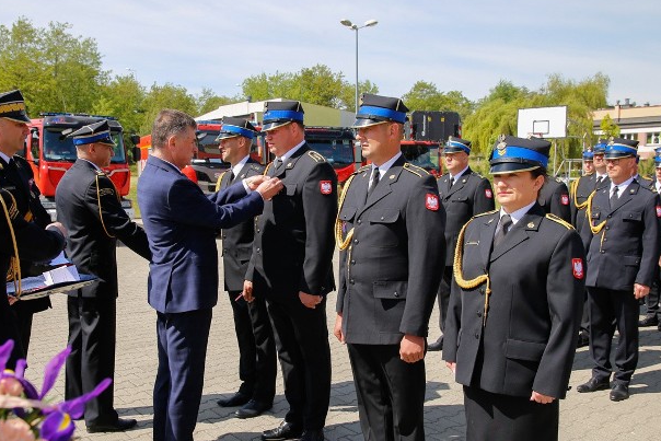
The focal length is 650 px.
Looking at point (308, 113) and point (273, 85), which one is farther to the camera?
point (273, 85)

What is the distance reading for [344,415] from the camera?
508 centimetres

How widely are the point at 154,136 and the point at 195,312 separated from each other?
1.09 metres

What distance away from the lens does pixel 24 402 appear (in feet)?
4.99

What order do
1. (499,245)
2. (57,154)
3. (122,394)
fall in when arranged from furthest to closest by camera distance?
(57,154), (122,394), (499,245)

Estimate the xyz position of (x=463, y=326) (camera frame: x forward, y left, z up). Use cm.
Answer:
(327, -66, -53)

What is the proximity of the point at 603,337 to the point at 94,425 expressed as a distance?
4336 mm

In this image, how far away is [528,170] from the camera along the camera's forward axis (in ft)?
10.2

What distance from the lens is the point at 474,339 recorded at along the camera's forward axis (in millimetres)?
3138

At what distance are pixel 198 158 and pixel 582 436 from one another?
2206cm

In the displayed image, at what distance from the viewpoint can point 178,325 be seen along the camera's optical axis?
151 inches

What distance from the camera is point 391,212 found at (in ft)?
12.1

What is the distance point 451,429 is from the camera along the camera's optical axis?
4821mm

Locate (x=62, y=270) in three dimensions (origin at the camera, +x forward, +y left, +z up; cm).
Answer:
(374, 157, -30)

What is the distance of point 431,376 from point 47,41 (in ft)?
115

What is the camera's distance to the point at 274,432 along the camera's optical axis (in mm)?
4558

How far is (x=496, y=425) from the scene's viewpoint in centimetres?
305

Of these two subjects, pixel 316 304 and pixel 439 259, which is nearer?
pixel 439 259

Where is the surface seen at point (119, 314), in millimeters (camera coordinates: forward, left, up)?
(8497, 2803, -1251)

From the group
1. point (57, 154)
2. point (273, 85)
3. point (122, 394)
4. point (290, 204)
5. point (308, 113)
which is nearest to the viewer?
point (290, 204)

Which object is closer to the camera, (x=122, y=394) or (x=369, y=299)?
(x=369, y=299)

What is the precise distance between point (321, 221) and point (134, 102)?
4752 cm

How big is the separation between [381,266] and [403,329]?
0.39 meters
